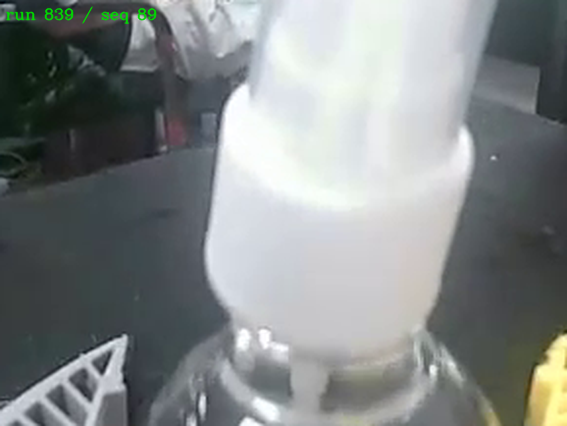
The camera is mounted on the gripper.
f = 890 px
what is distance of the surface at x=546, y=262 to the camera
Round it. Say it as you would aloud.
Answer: Thirty-four centimetres.
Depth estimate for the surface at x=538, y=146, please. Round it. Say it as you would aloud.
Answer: Forty-seven centimetres.
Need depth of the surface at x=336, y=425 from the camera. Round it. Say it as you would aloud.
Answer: Ten centimetres.
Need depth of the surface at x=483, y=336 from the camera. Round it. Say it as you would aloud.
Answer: Twenty-nine centimetres.
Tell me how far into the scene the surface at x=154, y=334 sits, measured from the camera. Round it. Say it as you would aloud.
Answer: Twenty-nine centimetres.
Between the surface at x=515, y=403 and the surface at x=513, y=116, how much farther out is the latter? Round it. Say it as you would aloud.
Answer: Twenty-five centimetres.
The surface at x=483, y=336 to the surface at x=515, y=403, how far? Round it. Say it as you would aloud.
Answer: Four centimetres.
